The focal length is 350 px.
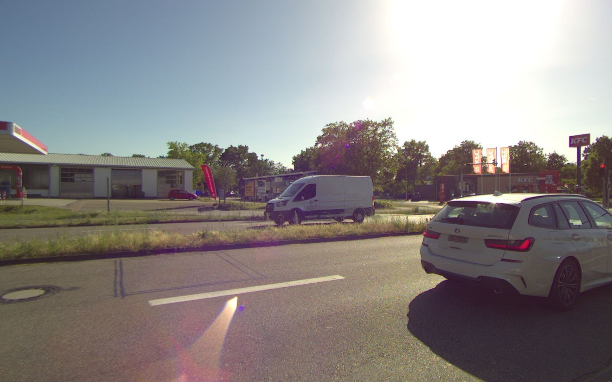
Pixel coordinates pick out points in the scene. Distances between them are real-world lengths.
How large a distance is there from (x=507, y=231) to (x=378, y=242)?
5.53m

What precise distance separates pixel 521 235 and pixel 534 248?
0.61ft

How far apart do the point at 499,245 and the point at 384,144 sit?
29.4 meters

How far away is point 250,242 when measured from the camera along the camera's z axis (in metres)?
8.93

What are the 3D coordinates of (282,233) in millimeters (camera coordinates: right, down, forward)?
(-649, 1143, 9719)

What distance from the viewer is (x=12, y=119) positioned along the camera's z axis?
26777 mm

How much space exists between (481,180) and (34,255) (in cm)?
8031

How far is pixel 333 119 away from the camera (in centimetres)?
3104

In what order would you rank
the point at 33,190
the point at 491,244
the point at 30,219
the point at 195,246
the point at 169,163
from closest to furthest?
1. the point at 491,244
2. the point at 195,246
3. the point at 30,219
4. the point at 33,190
5. the point at 169,163

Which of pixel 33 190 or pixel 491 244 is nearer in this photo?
pixel 491 244

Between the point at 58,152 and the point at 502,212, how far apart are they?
2529 inches

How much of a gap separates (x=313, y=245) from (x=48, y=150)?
61560 millimetres

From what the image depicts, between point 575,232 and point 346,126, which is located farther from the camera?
point 346,126

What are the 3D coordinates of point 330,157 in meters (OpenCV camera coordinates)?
(2.25, -2.93, 30.77)

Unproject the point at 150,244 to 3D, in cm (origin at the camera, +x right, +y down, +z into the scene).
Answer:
(-354, 116, 799)

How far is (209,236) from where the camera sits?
28.8ft

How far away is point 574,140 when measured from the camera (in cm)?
7803

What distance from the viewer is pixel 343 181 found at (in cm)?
1791

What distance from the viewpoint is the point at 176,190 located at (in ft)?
161

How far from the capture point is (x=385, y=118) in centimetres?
3260

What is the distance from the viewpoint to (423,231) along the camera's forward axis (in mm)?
5063

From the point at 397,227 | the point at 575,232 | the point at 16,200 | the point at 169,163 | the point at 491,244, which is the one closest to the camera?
the point at 491,244

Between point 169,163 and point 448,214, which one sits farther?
point 169,163
